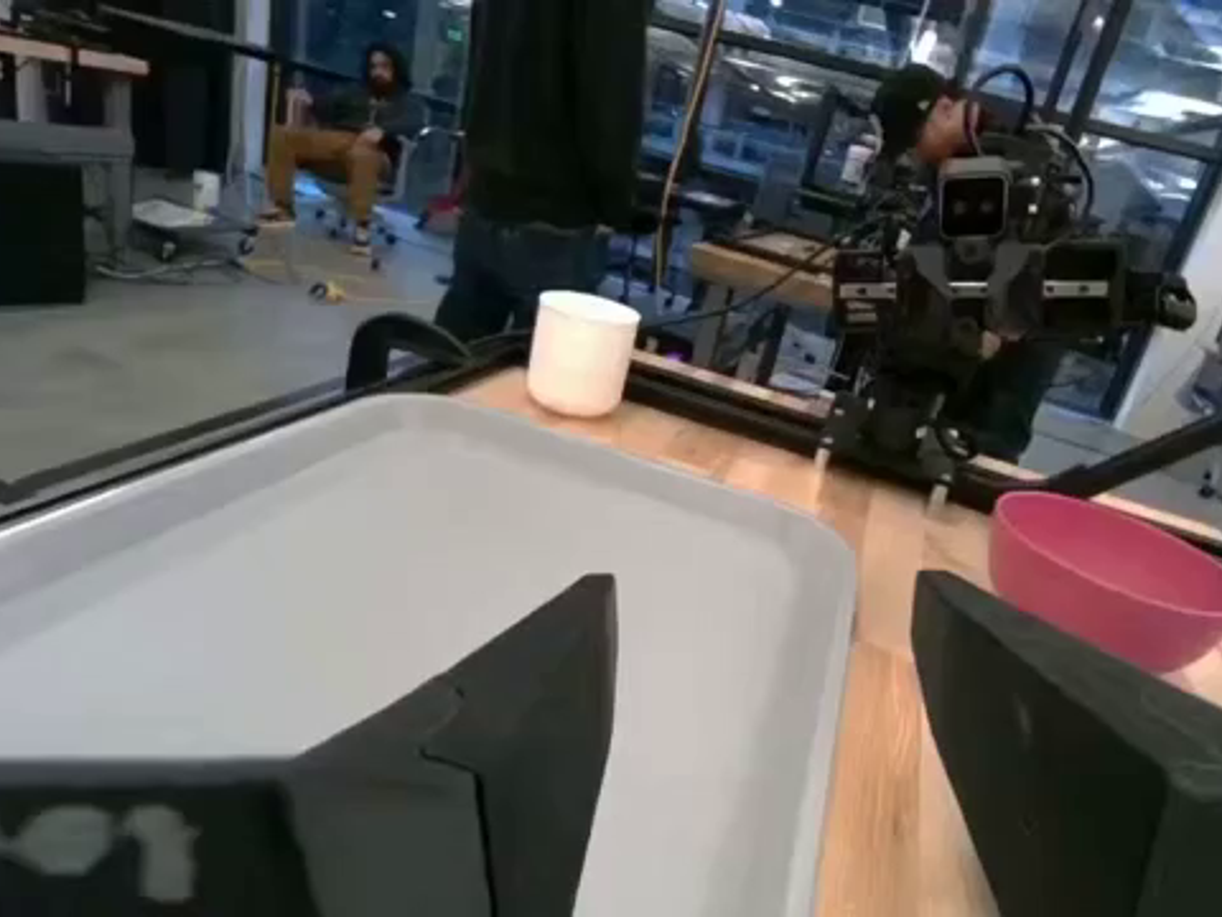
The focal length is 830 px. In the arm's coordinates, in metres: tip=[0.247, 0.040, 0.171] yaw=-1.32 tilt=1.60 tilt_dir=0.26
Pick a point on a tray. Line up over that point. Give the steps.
Tray: at (192, 620)
Spot straight below the gripper: below the picture
Error right in the picture ≈ -0.190 m
Error up in the picture ≈ 0.211 m
Picture right, in the arm's axes = (cos(yaw), sin(yaw)) = (cos(-1.32), sin(-1.32)) = (0.248, -0.969)
Picture up, in the arm's axes = (-sin(yaw), cos(yaw)) = (0.969, 0.248)
Move = error right × picture right + error up × picture up = -0.190 × (0.248, -0.969) + 0.211 × (0.969, 0.248) = (0.157, 0.236) m
New position = tip + move = (0.247, 0.040) + (0.157, 0.236) = (0.404, 0.276) m
Length of the move = √(0.157² + 0.236²) = 0.283 m
Already lined up (within 0.02 m)? 0.283 ≥ 0.02, so no
